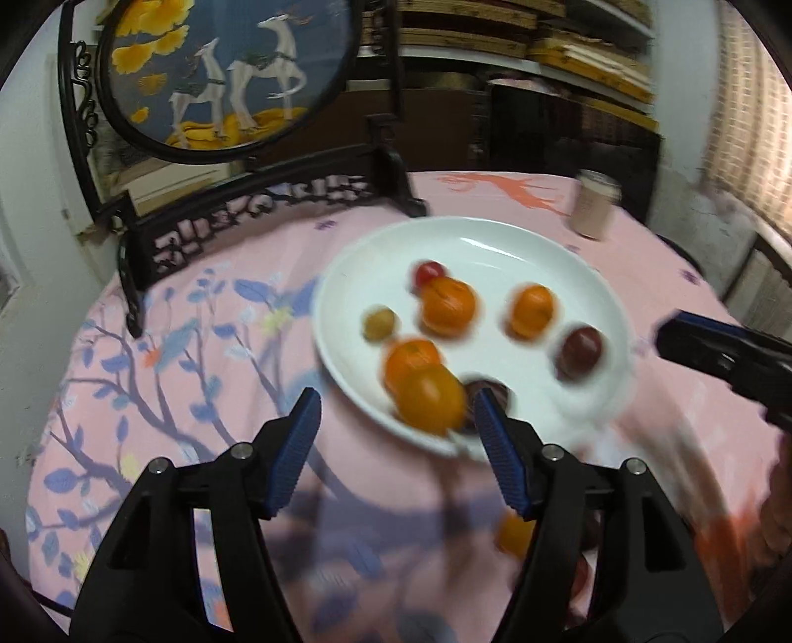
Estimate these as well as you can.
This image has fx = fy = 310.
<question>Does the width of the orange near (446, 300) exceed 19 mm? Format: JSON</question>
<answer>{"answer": true}</answer>
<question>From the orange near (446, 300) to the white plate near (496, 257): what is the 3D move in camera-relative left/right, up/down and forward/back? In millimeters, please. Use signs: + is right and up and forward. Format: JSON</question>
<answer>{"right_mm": 68, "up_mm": 48, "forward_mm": 89}</answer>
